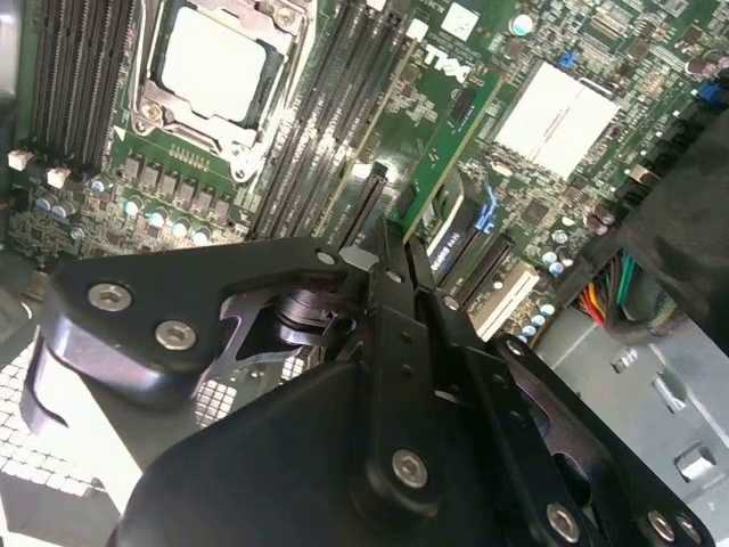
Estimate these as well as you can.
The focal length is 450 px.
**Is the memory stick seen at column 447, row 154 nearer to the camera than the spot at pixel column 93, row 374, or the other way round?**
The spot at pixel column 93, row 374

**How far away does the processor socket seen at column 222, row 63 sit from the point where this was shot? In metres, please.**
Roughly 0.212 metres

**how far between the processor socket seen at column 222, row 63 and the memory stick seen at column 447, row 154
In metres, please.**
Roughly 0.122 metres

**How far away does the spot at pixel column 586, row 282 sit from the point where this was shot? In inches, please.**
Roughly 9.6 inches

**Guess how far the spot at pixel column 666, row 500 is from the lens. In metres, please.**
Roughly 0.088 metres

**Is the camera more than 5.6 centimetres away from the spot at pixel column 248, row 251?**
Yes

